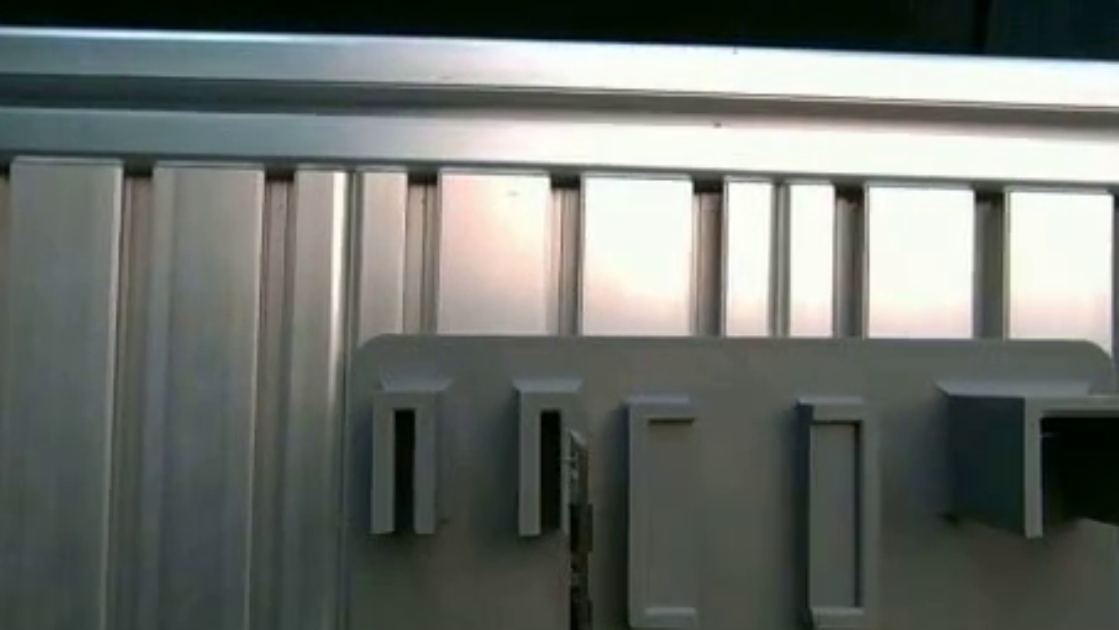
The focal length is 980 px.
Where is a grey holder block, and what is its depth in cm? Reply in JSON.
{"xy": [1021, 485], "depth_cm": 22.9}
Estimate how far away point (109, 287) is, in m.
0.270
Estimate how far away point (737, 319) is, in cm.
27.2
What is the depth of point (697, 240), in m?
0.275
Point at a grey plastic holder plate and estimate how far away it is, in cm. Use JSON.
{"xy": [813, 626], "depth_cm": 25.2}
